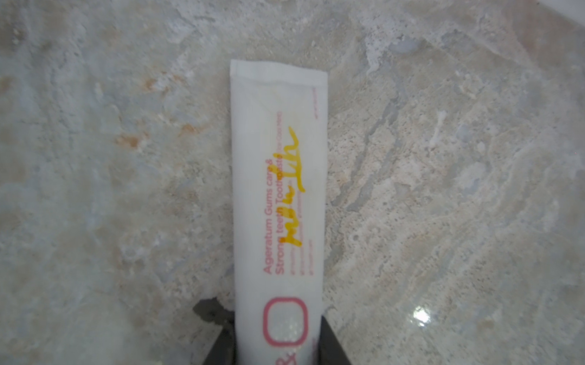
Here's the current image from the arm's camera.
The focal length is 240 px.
how far is the spot at <67, 230> from the white plastic toothpaste tube seen at <277, 196> in real life 8.6 cm.
Which is the far one, the white plastic toothpaste tube seen at <277, 196> or the spot at <455, 201>? The spot at <455, 201>.
Looking at this photo, what's the depth of the spot at <552, 184>? 15.2 cm.
What distance separates the spot at <408, 349> from the camera? 11.1 cm.
What depth would a depth sensor at the camera report for the spot at <152, 186>? 9.9 cm.
Does the spot at <67, 230> or the spot at <414, 324> sit farther from the camera? The spot at <414, 324>.
How far off is the spot at <159, 91> from whoever took this picture? 10.8 cm.
Using depth, how far is the spot at <414, 324> from the spot at <455, 201>? 6.4 cm.
